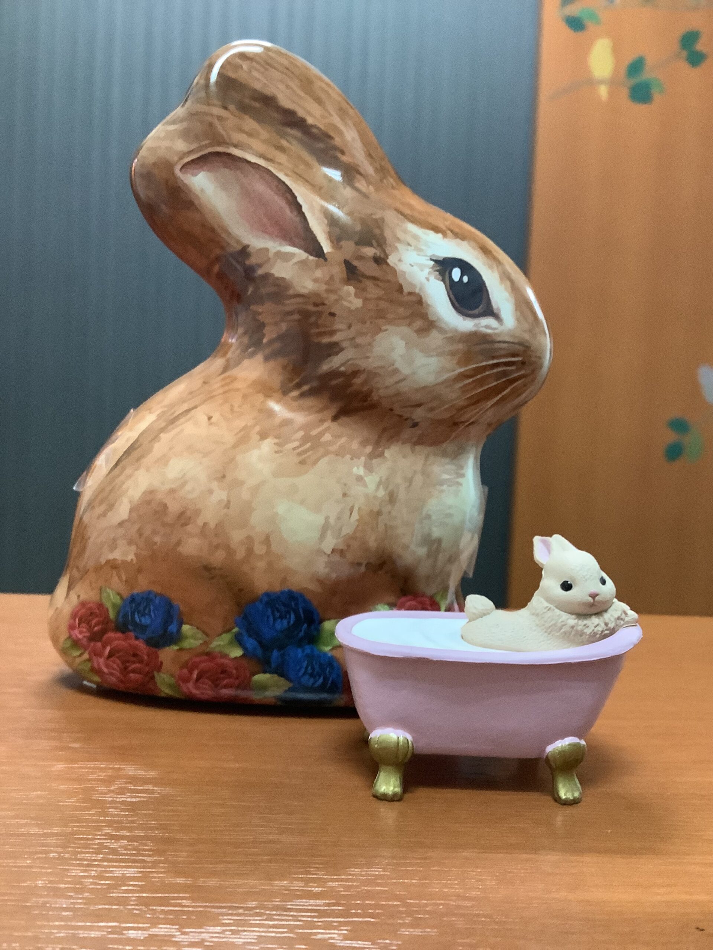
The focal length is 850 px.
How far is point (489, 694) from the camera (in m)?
0.14
